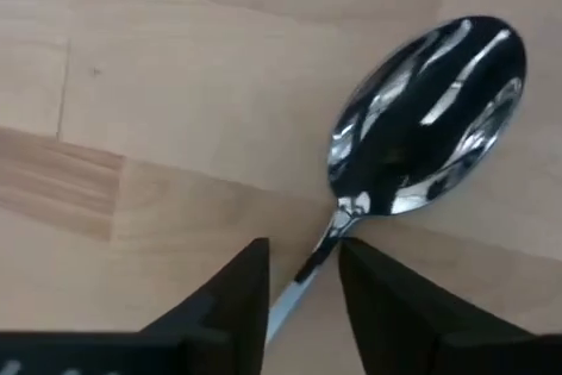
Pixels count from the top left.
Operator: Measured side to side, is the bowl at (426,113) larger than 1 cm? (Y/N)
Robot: Y
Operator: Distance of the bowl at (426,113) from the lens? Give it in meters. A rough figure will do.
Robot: 0.10 m from the camera.
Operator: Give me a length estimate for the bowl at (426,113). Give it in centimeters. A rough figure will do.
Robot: 6 cm or so.
